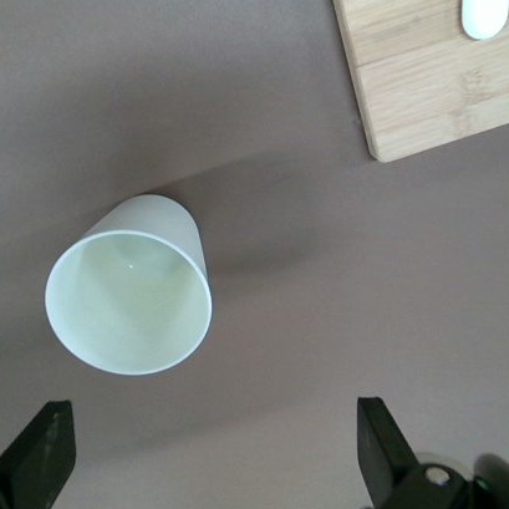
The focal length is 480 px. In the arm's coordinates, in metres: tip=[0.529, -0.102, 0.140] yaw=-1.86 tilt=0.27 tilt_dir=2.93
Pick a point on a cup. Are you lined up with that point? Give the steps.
Cup: at (126, 291)
Where the gripper would land: (220, 240)
Gap right in the picture ~ -0.054 m
Gap up in the picture ~ -0.018 m
Picture right, in the arm's axes = (cos(yaw), sin(yaw)) = (cos(-1.86), sin(-1.86)) = (-0.285, -0.958)
Picture up, in the arm's axes = (-sin(yaw), cos(yaw)) = (0.958, -0.285)
Move = gap right * picture right + gap up * picture up = -0.054 * (-0.285, -0.958) + (-0.018) * (0.958, -0.285) = (-0.002, 0.057) m
New position = tip + move = (0.529, -0.102) + (-0.002, 0.057) = (0.527, -0.045) m
Distance to move = sqrt((-0.002)**2 + 0.057**2) = 0.057 m
Lined up (within 0.02 m)? 0.057 >= 0.02, so no
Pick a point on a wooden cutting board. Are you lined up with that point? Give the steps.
Wooden cutting board: at (433, 86)
Where the gripper would land: (220, 240)
Gap right in the picture ~ 0.116 m
Gap up in the picture ~ 0.092 m
Picture right, in the arm's axes = (cos(yaw), sin(yaw)) = (cos(-1.86), sin(-1.86)) = (-0.285, -0.958)
Picture up, in the arm's axes = (-sin(yaw), cos(yaw)) = (0.958, -0.285)
Move = gap right * picture right + gap up * picture up = 0.116 * (-0.285, -0.958) + 0.092 * (0.958, -0.285) = (0.055, -0.137) m
New position = tip + move = (0.529, -0.102) + (0.055, -0.137) = (0.584, -0.239) m
Distance to move = sqrt(0.055**2 + (-0.137)**2) = 0.148 m
Lined up (within 0.02 m)? 0.148 >= 0.02, so no
